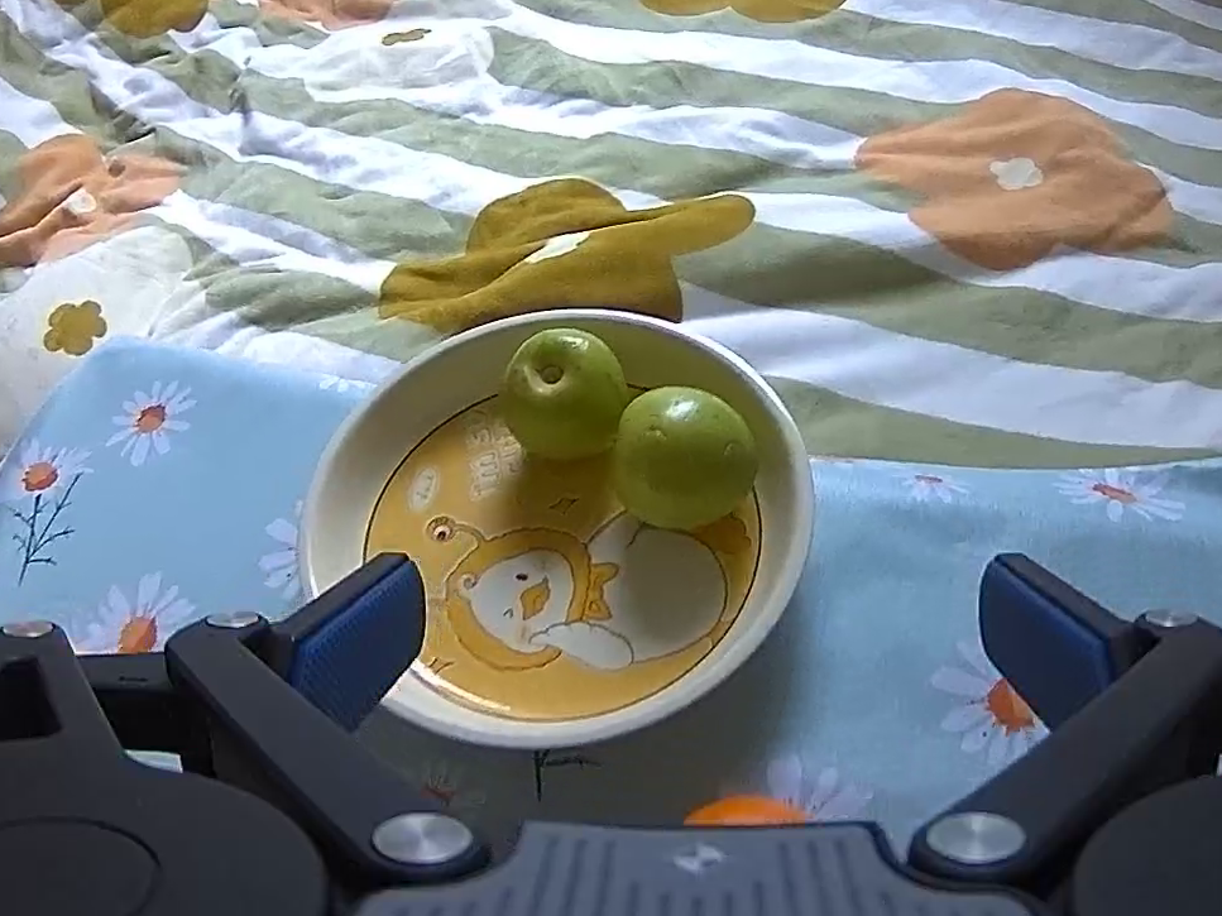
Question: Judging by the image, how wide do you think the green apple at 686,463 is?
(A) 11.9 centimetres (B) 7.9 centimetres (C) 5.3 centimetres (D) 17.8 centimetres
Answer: C

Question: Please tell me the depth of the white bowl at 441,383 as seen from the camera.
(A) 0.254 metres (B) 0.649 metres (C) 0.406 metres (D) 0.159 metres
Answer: C

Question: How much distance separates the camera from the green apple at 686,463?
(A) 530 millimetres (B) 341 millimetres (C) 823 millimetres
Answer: B

